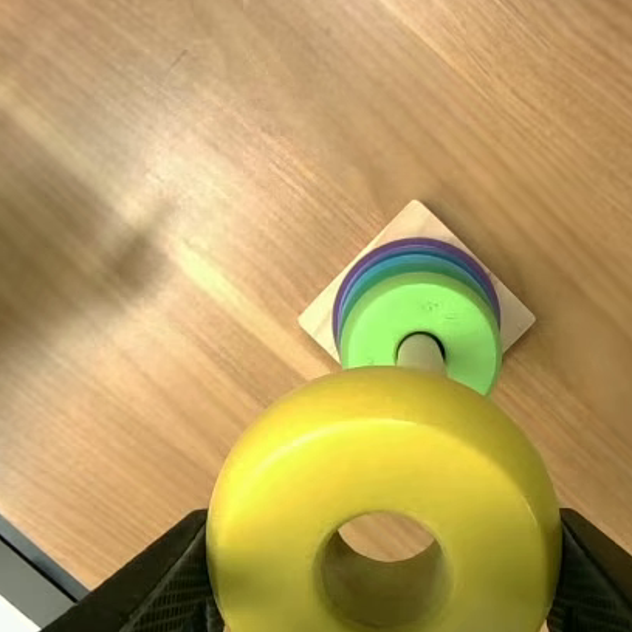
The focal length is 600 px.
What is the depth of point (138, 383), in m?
0.32
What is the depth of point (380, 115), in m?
0.30
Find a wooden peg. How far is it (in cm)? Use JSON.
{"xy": [422, 353], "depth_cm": 18.2}
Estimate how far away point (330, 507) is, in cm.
7.4
